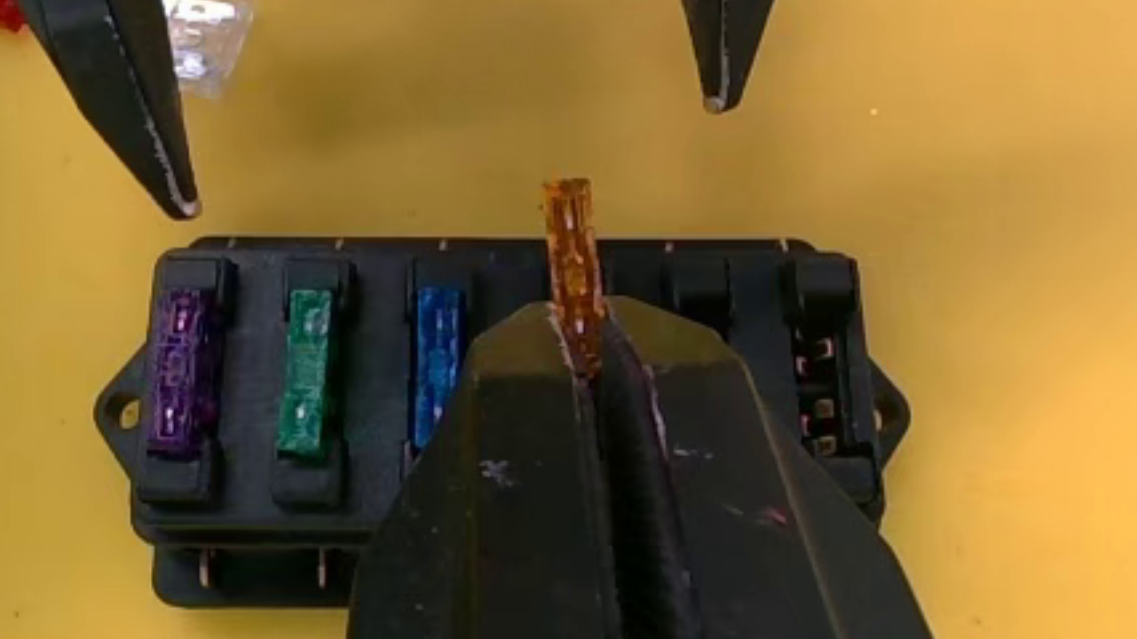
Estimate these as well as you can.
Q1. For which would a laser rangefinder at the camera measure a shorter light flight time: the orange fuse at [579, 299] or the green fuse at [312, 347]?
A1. the orange fuse

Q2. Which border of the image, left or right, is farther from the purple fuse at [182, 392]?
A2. right

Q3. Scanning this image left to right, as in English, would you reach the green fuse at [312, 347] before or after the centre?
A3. before

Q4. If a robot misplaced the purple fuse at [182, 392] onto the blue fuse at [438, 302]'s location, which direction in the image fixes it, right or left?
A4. left

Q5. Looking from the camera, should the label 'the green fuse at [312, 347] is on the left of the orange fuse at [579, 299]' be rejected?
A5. no

